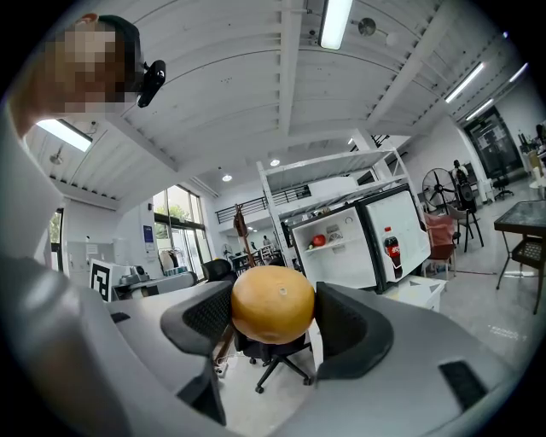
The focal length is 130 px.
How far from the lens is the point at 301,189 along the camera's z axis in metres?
7.034

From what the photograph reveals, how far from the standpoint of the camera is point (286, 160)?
5.152m

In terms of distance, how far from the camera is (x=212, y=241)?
19.449 ft

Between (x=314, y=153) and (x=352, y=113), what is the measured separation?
3.412m

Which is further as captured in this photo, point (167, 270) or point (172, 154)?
point (167, 270)

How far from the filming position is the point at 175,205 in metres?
4.356

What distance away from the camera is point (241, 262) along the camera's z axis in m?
3.797

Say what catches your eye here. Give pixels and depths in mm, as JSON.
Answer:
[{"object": "cola bottle", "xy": [392, 247], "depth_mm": 433}, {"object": "round orange fruit", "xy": [273, 299], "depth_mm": 83}, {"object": "open fridge", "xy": [345, 256], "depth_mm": 779}]

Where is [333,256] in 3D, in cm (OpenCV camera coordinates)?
(41.3, 26.4, 82.8)

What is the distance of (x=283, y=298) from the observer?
85 millimetres

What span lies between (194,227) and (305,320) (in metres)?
6.242

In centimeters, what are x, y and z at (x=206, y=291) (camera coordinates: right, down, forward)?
(-4.9, 5.3, 8.1)

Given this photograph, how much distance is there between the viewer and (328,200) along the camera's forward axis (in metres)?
1.253

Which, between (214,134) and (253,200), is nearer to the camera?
(214,134)

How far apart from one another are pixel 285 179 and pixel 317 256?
997mm

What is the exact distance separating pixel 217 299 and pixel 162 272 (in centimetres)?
414.2

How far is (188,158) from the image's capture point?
1.820 m

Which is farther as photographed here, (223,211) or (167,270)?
(223,211)
